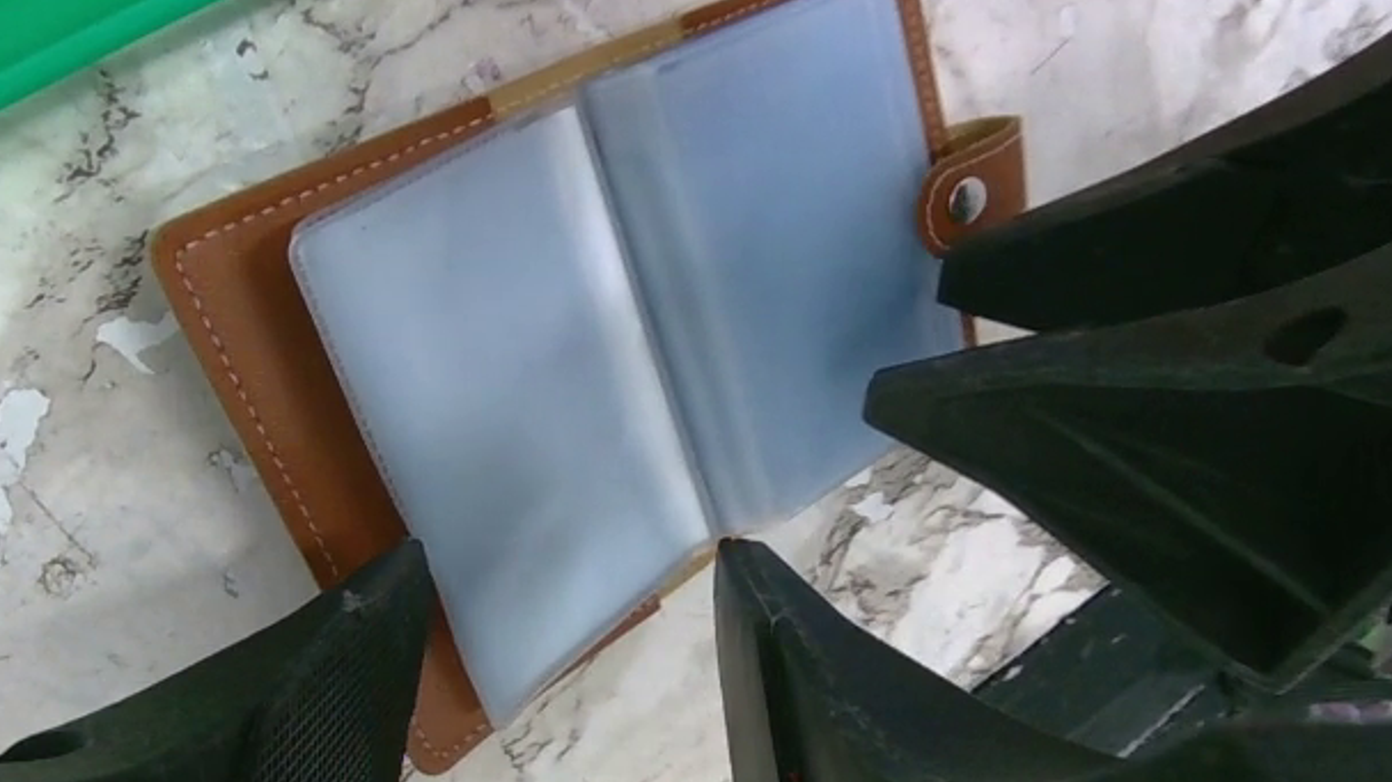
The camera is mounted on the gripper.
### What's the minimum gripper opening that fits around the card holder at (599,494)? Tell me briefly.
About 3.8 inches, judging by the image.

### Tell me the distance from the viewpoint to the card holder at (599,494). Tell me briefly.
Around 7.2 inches.

